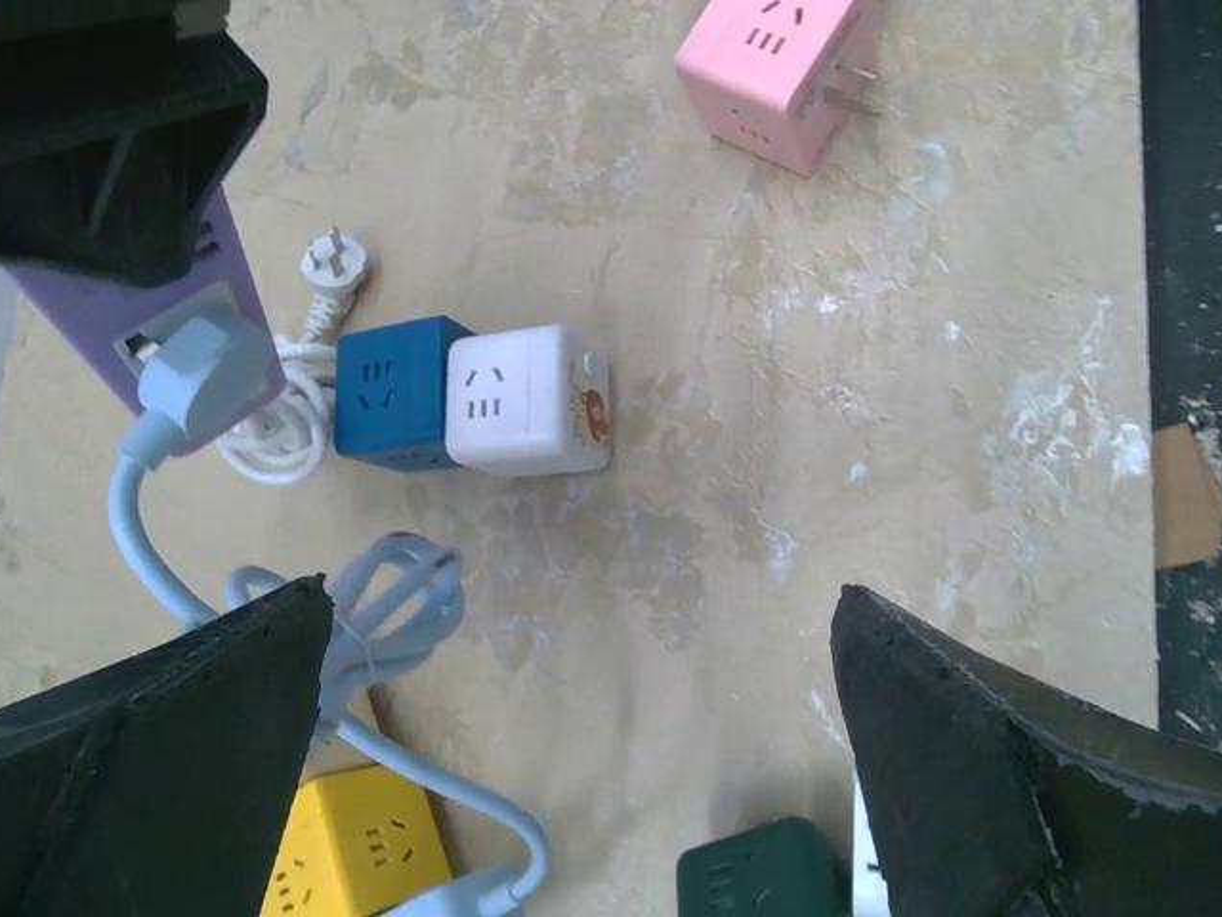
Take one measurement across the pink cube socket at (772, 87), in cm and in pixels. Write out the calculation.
Real span: about 7.6 cm
Edge pixels: (686, 87), (862, 87)
Apparent span = 862 - 686 = 176 px
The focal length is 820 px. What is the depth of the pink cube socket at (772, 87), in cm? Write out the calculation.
Depth = focal length * real span / apparent span = 820 * 7.6 / 176 = 35.4 cm
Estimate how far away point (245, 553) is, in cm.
46.5
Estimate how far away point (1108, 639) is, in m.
0.302
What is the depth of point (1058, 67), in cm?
34.4
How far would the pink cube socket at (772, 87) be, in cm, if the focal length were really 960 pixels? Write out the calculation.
Depth = focal length * real span / apparent span = 960 * 7.6 / 176 = 41.5 cm
